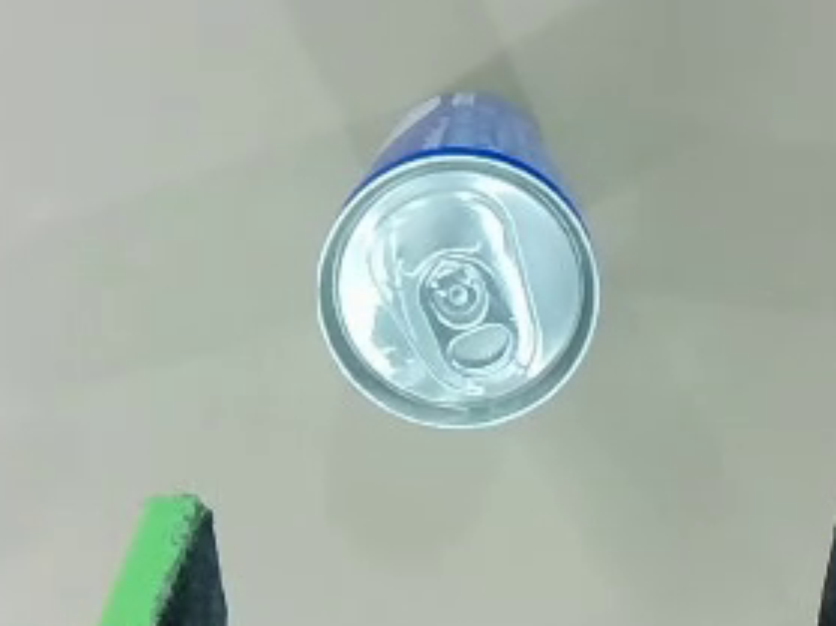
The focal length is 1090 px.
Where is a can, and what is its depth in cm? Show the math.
Position in the image: (456, 256)
Opposite edges: (325, 332), (575, 207)
Size in pixels = √((575 − 325)² + (332 − 207)²) = 280 px
Physical size ≈ 5.2 cm
Depth = focal length × physical size / size in pixels = 1090 × 5.2 / 280 = 20.2 cm
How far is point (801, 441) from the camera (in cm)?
36.0
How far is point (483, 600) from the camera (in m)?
0.369
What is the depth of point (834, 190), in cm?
33.9
